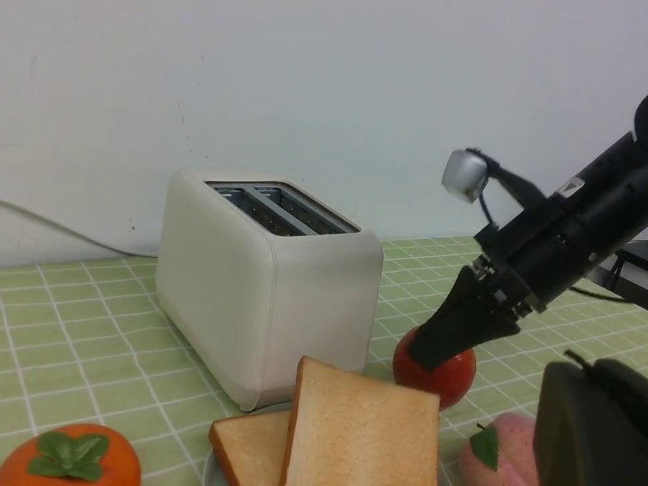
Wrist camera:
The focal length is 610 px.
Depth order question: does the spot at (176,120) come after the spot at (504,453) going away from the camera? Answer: yes
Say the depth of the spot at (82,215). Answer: ~73.2 cm
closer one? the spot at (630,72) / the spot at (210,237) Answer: the spot at (210,237)
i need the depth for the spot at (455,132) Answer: ~99.8 cm
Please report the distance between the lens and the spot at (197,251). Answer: ~55.8 cm
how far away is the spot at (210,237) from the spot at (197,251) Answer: ~2.7 cm
